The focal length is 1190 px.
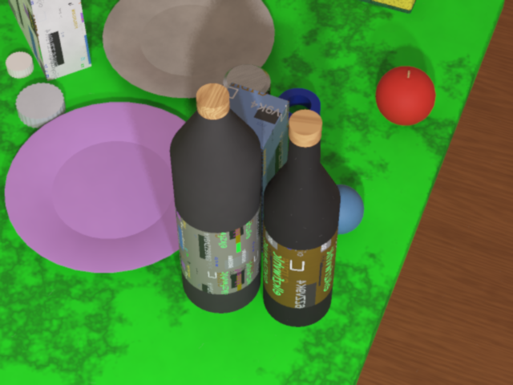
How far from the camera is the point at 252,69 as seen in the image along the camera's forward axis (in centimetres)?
134.2

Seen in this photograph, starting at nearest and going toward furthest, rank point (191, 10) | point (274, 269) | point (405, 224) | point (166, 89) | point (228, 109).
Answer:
point (228, 109), point (274, 269), point (405, 224), point (166, 89), point (191, 10)

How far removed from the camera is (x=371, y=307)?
1.312m

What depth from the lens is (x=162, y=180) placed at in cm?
141.2

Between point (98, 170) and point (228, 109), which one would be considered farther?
point (98, 170)

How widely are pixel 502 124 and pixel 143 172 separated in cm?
129.6

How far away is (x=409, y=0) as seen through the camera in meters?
1.560

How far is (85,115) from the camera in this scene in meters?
1.460

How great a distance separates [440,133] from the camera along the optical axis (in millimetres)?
1459

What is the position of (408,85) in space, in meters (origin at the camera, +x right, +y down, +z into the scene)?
(0.180, -0.127, 1.418)

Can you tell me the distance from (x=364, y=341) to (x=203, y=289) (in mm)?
182

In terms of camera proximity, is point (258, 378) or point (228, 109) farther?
point (258, 378)

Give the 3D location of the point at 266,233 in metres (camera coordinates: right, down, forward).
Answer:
(0.010, 0.040, 1.193)

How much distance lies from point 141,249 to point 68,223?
9.6 centimetres

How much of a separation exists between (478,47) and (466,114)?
1.017 m

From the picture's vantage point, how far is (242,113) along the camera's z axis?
122.9cm

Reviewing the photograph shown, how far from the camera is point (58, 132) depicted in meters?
1.445
